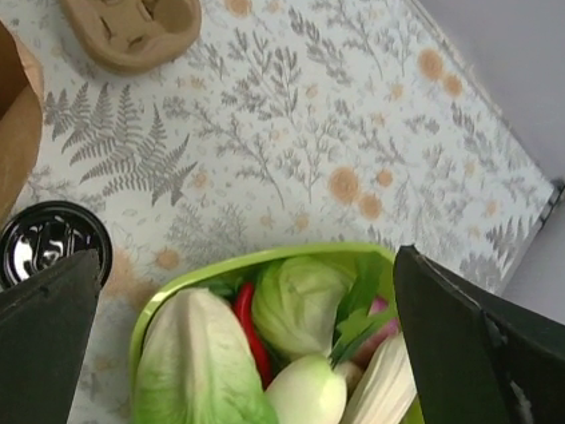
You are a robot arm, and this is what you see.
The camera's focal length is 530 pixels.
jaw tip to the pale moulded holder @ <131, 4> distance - 39 cm
